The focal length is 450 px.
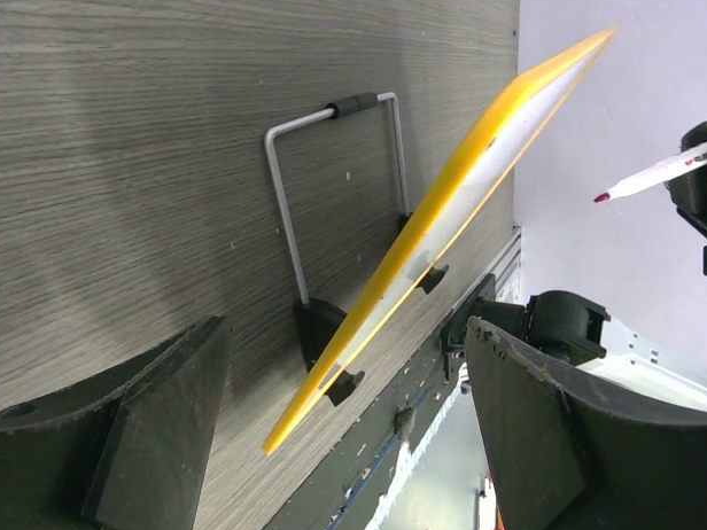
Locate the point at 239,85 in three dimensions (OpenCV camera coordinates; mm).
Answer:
(-56, -87, 219)

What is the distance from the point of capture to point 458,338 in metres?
0.53

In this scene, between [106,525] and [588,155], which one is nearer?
[106,525]

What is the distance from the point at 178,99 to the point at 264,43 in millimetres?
66

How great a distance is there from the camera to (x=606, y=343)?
49.0 centimetres

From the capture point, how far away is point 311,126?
0.27m

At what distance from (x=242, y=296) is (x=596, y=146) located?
2.218ft

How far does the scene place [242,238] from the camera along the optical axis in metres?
0.23

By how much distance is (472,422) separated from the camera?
2.198ft

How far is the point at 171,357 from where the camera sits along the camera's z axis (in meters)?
0.10

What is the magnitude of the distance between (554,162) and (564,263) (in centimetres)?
18.1

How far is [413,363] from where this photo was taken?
1.473 ft

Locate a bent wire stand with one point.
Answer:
[281,210]

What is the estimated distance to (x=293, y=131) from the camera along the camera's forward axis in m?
0.26

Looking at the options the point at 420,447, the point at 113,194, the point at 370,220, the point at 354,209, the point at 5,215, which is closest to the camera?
the point at 5,215

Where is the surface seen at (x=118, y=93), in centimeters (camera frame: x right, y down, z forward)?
(-8.8, -6.4, 16.9)

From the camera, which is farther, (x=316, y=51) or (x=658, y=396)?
(x=658, y=396)

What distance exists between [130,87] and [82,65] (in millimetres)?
18
